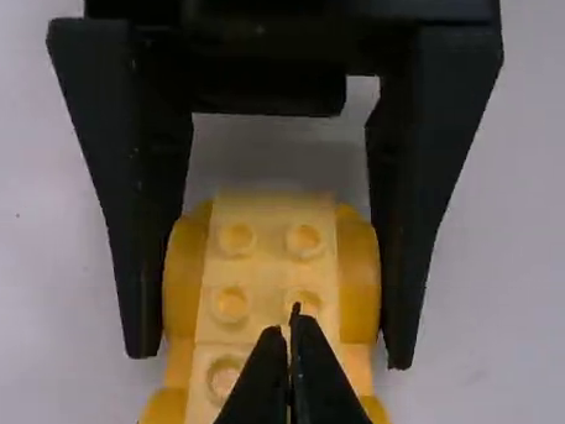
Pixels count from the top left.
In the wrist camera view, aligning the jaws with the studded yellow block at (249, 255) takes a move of 0.9 cm left and 0.6 cm up.
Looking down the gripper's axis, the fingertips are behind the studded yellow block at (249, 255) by 2.2 cm.
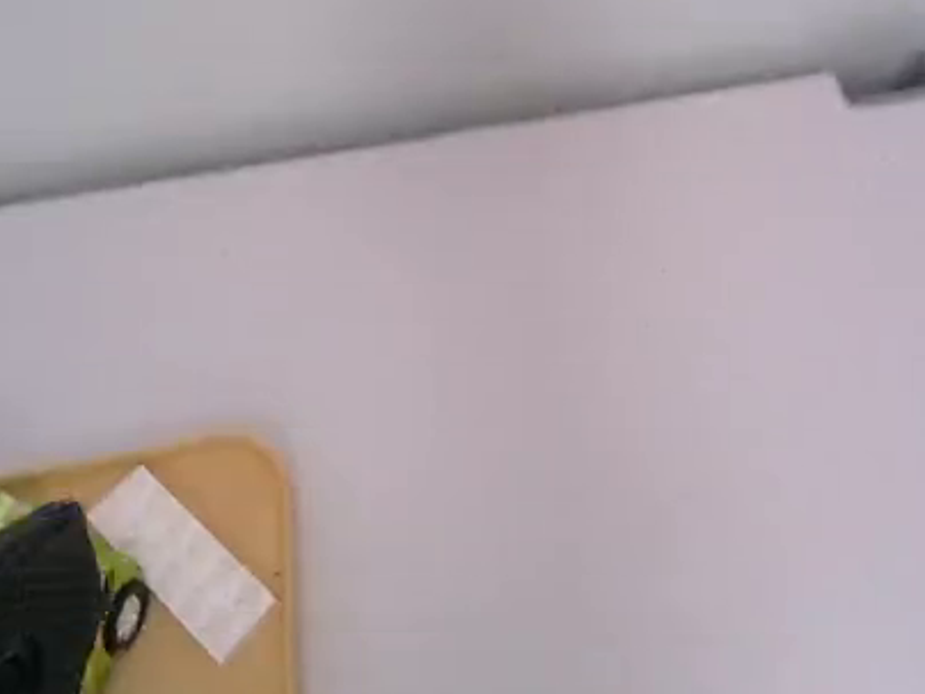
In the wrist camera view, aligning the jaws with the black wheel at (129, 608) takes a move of 16.7 cm left and 23.7 cm down.
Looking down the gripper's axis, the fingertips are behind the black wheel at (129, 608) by 19.1 cm.
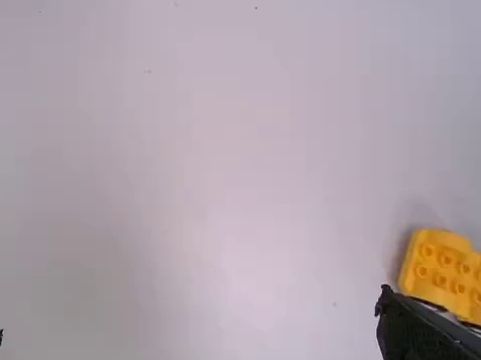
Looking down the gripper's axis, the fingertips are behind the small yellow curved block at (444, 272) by 16.2 cm.
